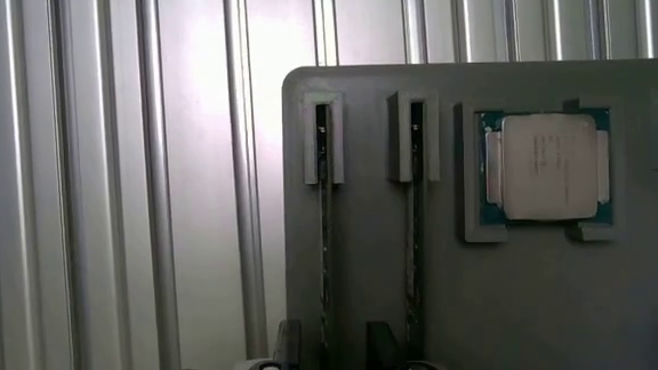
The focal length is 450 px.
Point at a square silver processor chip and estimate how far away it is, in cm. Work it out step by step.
Pixel: (547, 179)
Edge pixels: (548, 113), (548, 219)
Size in pixels = 219 - 113 = 106 px
Actual size: about 4.2 cm
Distance from the camera = focal length * actual size / size in pixels = 450 * 4.2 / 106 = 17.8 cm
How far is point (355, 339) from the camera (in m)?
0.191
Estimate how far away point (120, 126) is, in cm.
20.4
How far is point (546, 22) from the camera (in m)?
0.200
